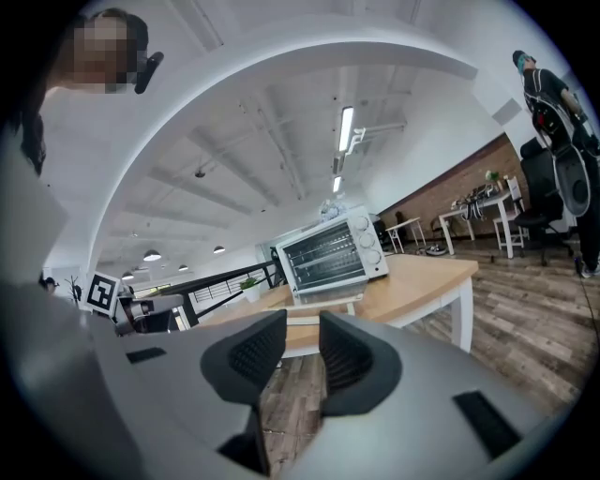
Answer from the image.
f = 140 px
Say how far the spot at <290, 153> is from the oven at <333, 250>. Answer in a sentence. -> I'd say 3.52 meters.
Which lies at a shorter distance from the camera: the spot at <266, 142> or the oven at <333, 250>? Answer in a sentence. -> It's the oven at <333, 250>.
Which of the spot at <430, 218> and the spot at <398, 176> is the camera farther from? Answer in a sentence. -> The spot at <398, 176>, it's more distant.
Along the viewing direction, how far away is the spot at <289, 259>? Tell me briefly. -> 0.65 meters.
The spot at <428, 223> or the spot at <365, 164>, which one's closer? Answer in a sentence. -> It looks like the spot at <428, 223> is nearer.
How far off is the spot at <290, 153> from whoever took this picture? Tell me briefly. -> Somewhere near 3.24 meters.
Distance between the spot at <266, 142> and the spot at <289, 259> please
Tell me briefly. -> Approximately 3.37 meters.
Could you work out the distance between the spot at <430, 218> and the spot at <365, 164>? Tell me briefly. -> About 2.95 meters apart.
